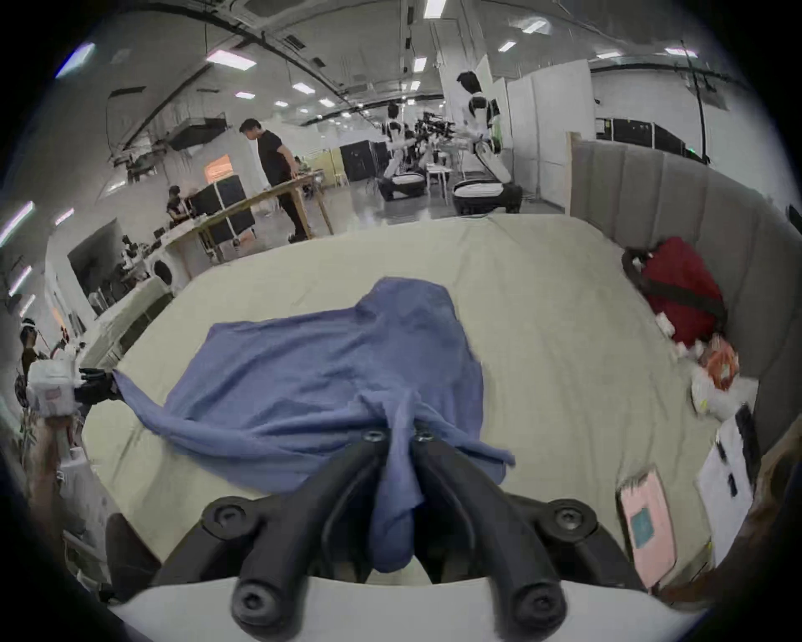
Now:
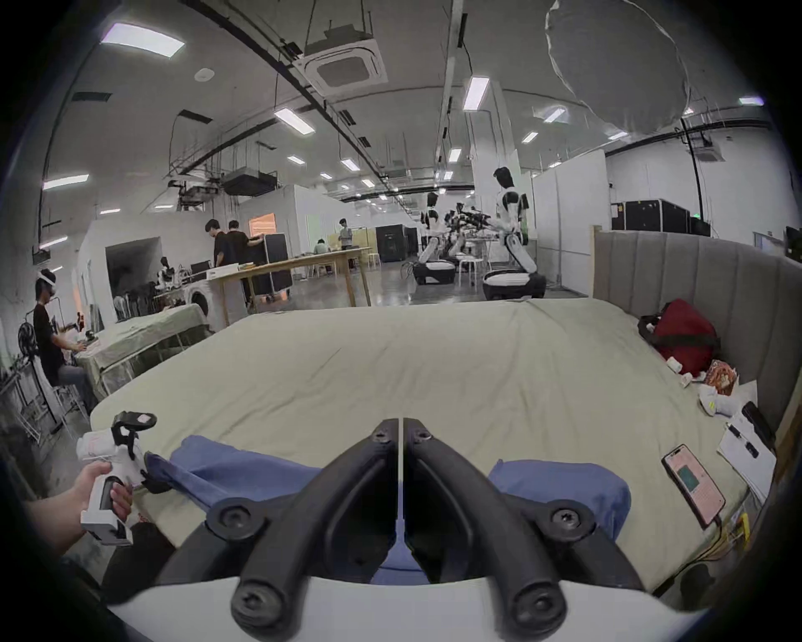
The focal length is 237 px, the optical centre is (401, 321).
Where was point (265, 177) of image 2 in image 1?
[213, 122]
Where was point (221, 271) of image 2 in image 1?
[175, 232]
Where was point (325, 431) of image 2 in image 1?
[228, 413]
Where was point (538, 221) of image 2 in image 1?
[514, 130]
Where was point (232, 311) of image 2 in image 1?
[194, 267]
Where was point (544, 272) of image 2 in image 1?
[521, 182]
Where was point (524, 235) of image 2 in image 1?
[496, 143]
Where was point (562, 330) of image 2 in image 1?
[523, 256]
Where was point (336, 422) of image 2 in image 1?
[238, 401]
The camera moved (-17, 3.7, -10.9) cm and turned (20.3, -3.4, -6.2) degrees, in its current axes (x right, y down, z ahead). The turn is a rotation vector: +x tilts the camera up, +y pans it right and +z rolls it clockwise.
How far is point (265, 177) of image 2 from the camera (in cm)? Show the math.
In image 1: (213, 122)
Lens distortion: too large to triangulate
Depth: about 548.4 cm
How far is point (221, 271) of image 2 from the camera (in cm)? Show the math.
In image 1: (175, 232)
Lens distortion: too large to triangulate
Depth: about 219.4 cm
